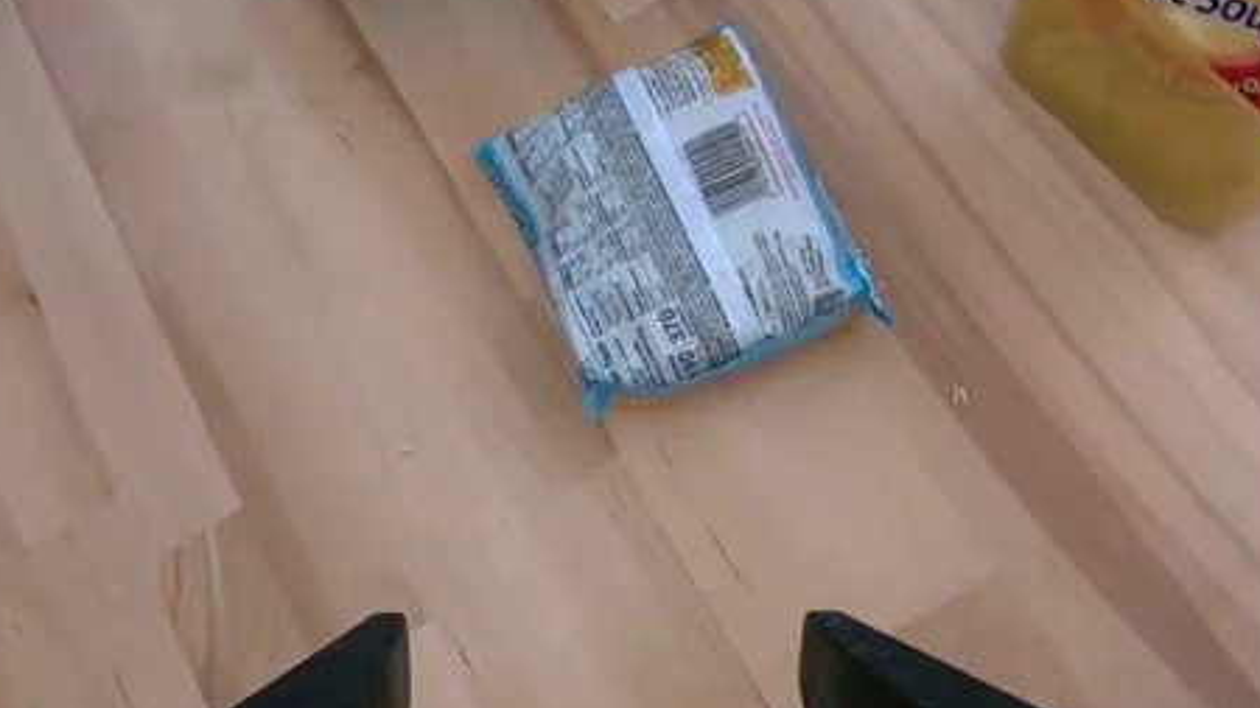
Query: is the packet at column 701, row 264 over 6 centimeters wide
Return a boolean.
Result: True
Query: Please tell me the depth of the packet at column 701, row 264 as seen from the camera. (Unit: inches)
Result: 12.4 inches, roughly.
